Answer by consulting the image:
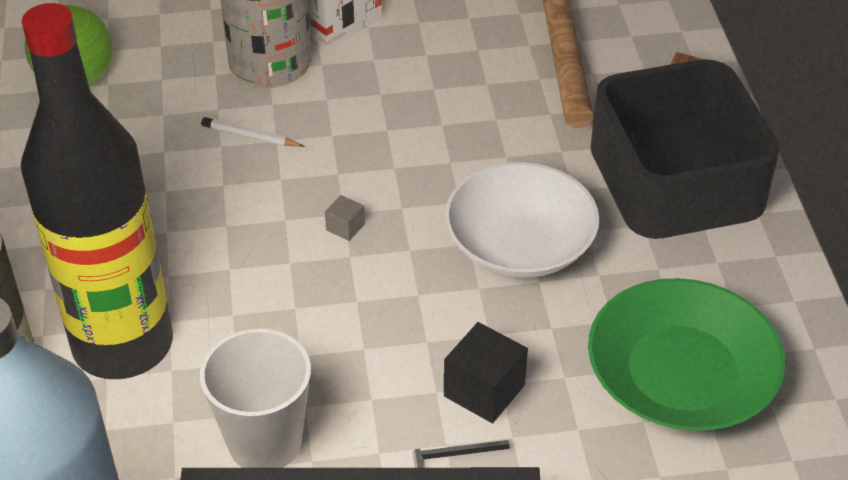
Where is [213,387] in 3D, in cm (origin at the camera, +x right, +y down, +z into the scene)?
(-14.2, 10.0, 99.9)

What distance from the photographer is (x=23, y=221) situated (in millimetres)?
1189

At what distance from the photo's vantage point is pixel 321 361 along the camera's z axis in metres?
1.090

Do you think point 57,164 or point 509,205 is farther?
point 509,205

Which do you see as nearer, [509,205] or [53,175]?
[53,175]

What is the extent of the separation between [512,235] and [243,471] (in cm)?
31.3

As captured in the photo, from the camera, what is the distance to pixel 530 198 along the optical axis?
1190mm

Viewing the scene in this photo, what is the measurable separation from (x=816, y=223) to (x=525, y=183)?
3.194ft

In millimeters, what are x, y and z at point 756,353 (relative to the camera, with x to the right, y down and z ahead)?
(242, 83, 1078)

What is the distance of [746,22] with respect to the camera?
2353 millimetres

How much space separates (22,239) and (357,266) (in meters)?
0.269

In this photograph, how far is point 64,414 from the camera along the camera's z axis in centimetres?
74.6

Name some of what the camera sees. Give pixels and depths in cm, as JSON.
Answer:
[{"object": "bin", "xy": [682, 139], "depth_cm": 125.0}, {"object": "bowl", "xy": [521, 219], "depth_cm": 118.4}]

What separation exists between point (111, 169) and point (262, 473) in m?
0.222

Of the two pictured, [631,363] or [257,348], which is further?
[631,363]

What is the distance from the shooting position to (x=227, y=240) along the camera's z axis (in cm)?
117.4

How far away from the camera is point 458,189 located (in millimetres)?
1166

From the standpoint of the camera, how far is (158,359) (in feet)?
3.563
